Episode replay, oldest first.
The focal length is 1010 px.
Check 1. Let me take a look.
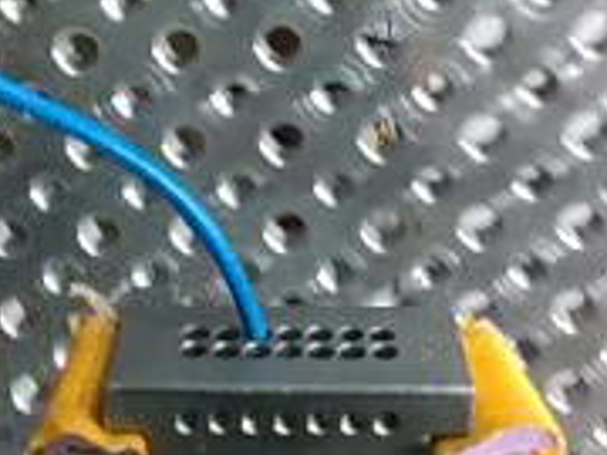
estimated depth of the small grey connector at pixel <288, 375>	0.12 m.
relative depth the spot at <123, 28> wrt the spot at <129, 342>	0.06 m.
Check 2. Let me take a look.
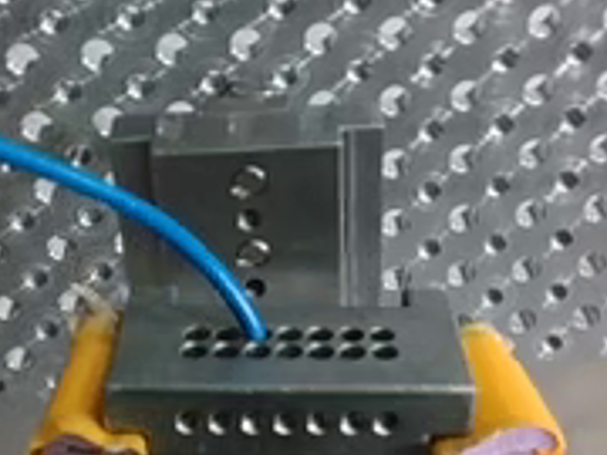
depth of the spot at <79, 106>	0.28 m.
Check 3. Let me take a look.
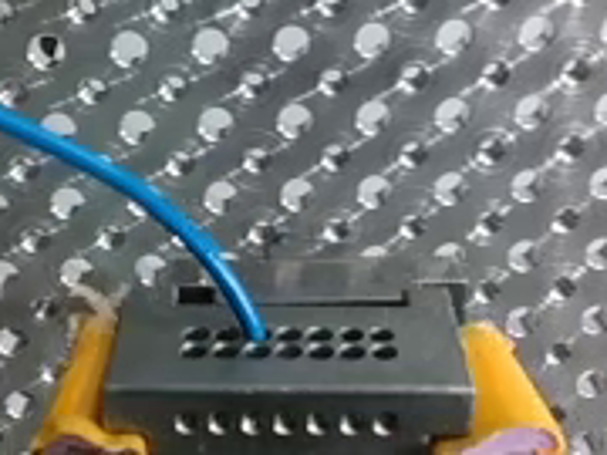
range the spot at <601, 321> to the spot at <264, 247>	0.10 m.
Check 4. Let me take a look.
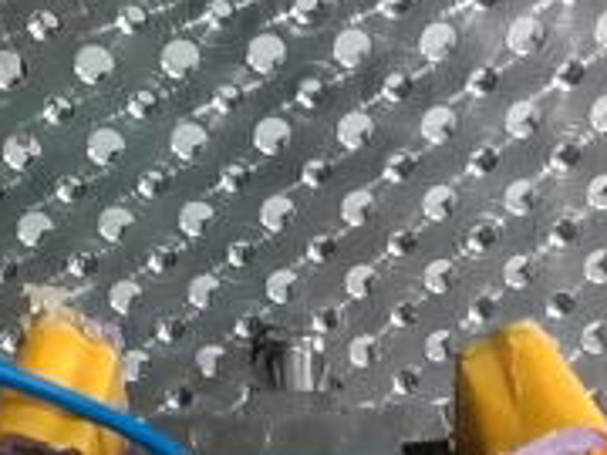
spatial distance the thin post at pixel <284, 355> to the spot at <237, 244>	0.03 m.
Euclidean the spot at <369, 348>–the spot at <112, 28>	0.10 m.
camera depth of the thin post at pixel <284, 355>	0.25 m.
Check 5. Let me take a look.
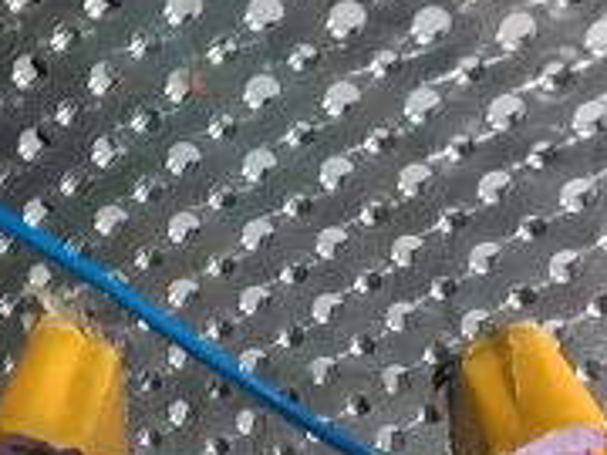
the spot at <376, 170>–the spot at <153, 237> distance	0.06 m.
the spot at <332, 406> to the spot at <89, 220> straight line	0.09 m.
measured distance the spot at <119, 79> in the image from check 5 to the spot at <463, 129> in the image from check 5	0.09 m.
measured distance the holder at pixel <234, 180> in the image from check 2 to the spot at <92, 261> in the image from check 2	0.15 m.
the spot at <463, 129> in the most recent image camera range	0.25 m.
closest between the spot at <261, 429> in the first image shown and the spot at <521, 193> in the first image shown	The spot at <261, 429> in the first image shown.
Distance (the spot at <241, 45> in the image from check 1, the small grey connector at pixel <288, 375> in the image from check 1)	0.09 m.
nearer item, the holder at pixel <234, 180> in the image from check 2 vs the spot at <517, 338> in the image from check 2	The holder at pixel <234, 180> in the image from check 2.
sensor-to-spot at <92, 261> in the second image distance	0.30 m.
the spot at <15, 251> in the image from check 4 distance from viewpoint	0.25 m.
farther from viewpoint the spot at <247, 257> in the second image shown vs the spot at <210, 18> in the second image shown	The spot at <210, 18> in the second image shown.
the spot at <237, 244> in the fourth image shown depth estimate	0.25 m.
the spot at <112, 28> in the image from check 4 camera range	0.23 m.
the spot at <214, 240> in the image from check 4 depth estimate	0.25 m.
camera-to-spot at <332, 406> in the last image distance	0.29 m.
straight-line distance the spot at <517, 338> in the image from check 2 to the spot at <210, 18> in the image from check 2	0.14 m.
